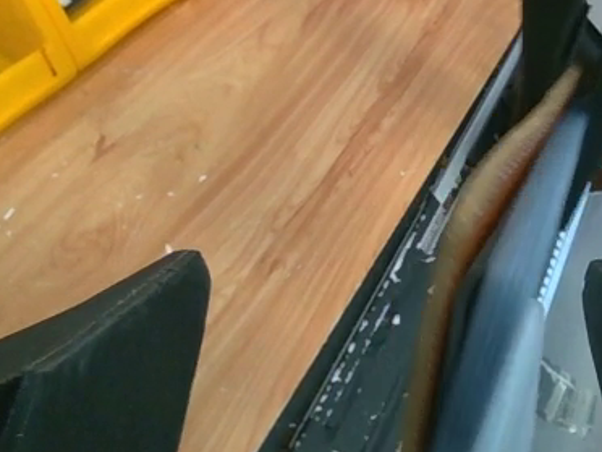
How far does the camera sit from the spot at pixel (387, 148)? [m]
0.578

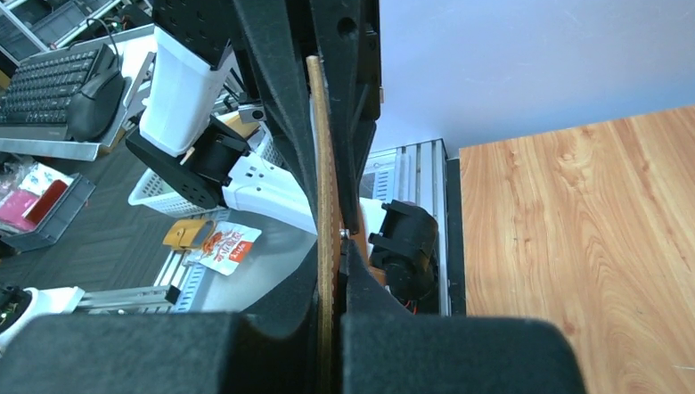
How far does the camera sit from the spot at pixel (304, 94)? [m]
0.151

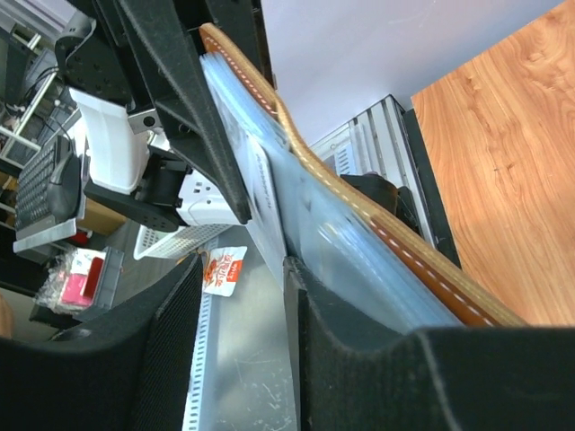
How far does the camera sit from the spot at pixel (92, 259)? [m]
3.427

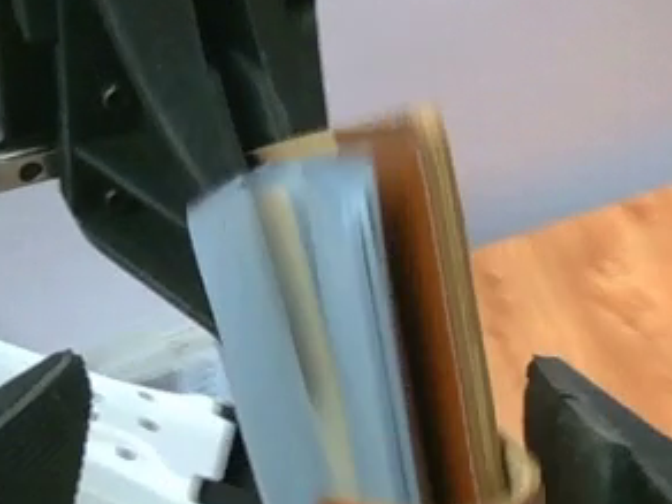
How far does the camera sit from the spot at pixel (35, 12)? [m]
0.205

